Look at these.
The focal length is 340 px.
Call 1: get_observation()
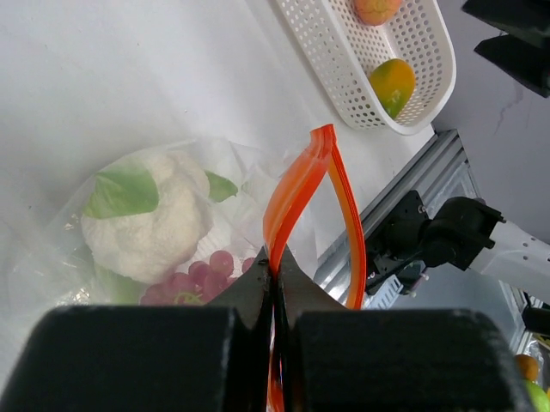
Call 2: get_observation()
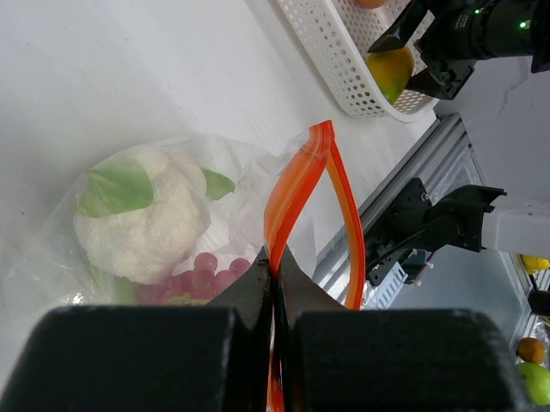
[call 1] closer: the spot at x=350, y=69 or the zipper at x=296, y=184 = the zipper at x=296, y=184
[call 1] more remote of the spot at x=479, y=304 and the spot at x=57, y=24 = the spot at x=479, y=304
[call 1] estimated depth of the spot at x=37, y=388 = 3.0 cm
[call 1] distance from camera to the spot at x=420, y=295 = 57.9 cm
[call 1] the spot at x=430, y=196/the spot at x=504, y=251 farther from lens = the spot at x=430, y=196
